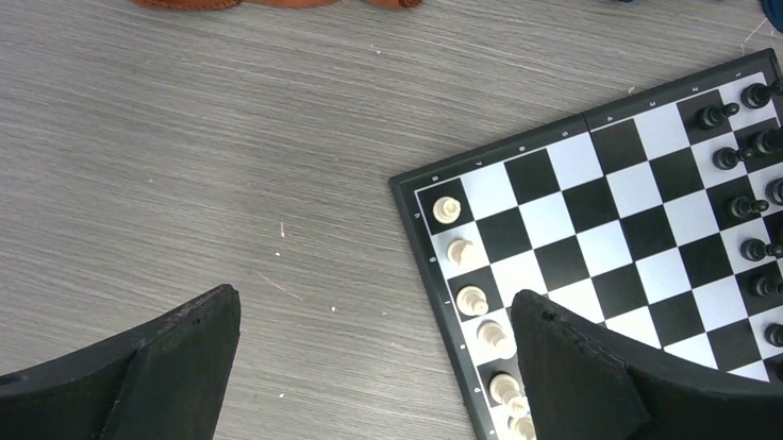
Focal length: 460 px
### Quick one: is the white pawn at pixel [505, 392] leftward of the tool tip?
no

### my fingertips and the small square chessboard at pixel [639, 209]: how far apart?
roughly 0.248m

### After going 0.06m forward, am I still short of the white pawn at pixel [505, 392]?
no

